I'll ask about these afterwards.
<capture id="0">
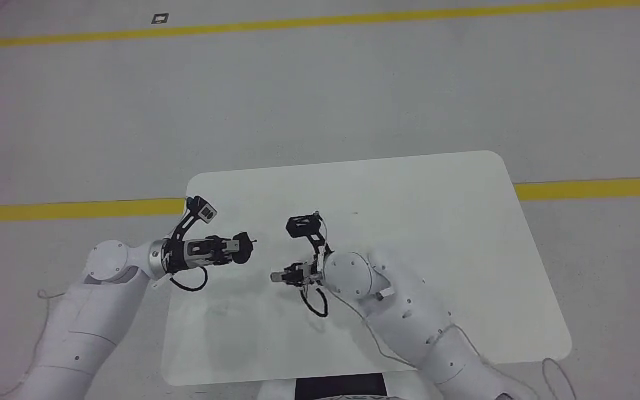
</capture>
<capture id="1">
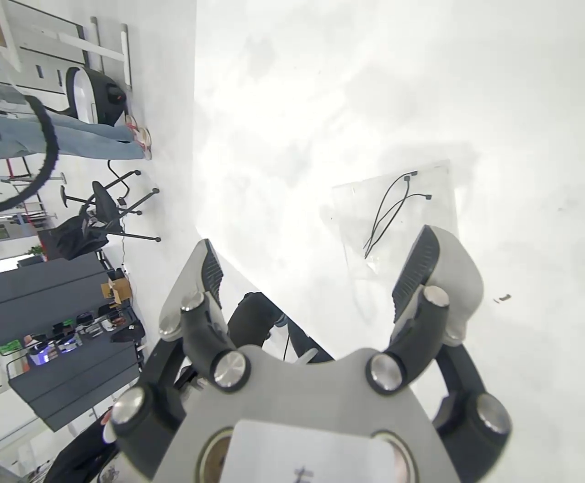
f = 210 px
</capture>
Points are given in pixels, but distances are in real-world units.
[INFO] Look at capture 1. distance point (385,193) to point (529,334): 6.4 inches
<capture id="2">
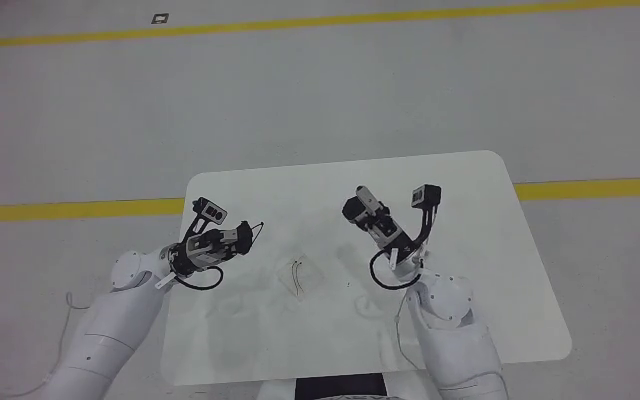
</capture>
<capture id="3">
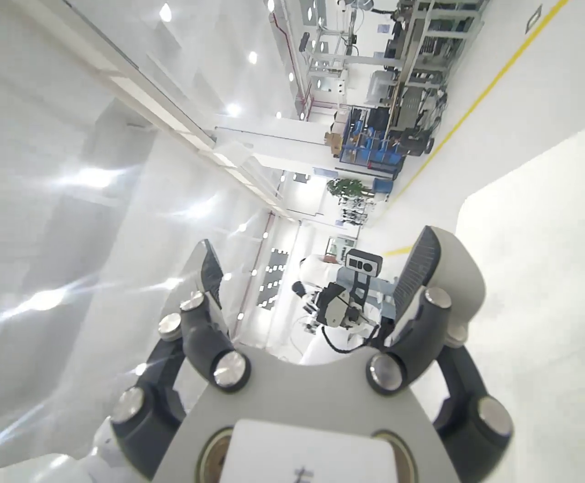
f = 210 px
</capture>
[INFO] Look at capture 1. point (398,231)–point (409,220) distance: 0.6 inches
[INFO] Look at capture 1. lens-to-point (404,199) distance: 7.5 inches
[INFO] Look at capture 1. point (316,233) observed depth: 10.3 inches
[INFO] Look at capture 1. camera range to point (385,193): 7.9 inches
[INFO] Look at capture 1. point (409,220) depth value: 7.7 inches
